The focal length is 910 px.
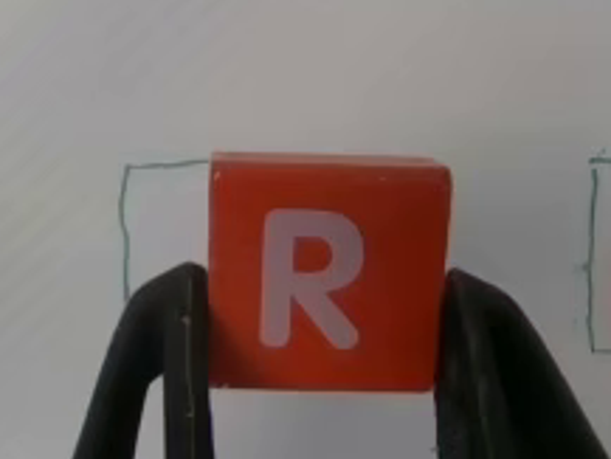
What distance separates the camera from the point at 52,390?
209 millimetres

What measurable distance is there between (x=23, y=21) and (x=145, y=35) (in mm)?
25

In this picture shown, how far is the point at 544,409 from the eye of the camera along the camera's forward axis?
0.320 feet

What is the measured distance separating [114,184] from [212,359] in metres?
0.10

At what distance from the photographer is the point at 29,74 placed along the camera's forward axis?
196 mm

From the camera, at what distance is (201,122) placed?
0.665 feet

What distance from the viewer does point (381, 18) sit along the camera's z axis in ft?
0.67

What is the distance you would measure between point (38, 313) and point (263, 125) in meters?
0.07

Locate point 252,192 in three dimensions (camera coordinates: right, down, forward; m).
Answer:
(-0.007, -0.004, 0.114)

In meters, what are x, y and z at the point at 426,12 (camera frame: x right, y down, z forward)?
(0.025, -0.046, 0.205)

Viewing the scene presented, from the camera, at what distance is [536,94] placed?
0.21m

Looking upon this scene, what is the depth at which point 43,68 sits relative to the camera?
0.20 m

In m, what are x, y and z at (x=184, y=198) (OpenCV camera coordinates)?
(-0.028, -0.007, 0.205)

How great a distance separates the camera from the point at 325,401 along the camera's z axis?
0.22 meters

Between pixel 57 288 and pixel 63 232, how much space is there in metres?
0.01

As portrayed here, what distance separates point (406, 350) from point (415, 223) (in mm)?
16

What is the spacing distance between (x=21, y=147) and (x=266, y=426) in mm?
87

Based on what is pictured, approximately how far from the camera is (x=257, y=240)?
0.12 m
